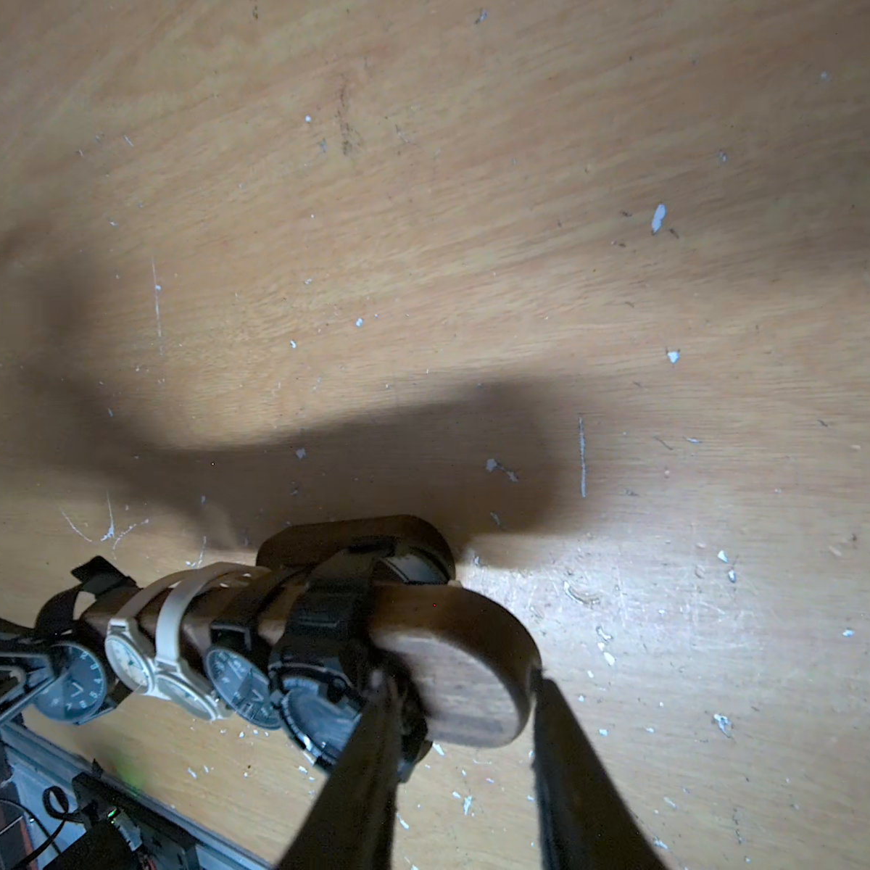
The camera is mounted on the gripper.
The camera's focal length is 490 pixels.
Distance the end effector must still advance to draw level with the black watch @ (x=238, y=657)?
2.3 inches
Tell me which way, left or right, the TCP should go for the black watch @ (x=238, y=657).
left
